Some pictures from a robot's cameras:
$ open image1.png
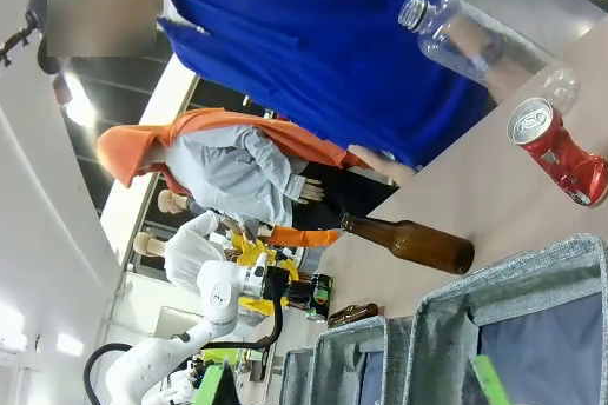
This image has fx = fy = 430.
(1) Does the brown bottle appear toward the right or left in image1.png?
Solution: right
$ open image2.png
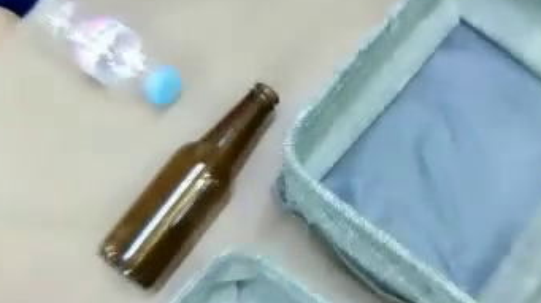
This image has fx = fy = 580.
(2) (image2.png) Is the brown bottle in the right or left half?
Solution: left
